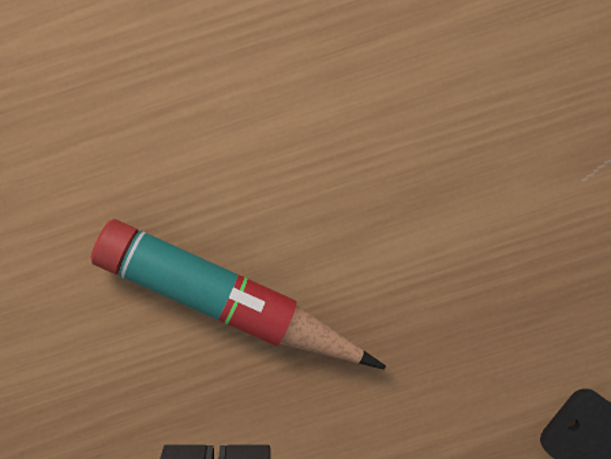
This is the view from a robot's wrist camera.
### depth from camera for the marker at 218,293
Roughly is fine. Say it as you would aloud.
nineteen centimetres

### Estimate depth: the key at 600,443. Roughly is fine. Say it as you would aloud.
twenty-one centimetres

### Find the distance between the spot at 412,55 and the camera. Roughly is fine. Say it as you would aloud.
nineteen centimetres

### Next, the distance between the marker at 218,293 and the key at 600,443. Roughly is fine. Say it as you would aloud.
thirteen centimetres

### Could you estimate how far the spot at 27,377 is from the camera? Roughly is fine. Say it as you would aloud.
twenty centimetres

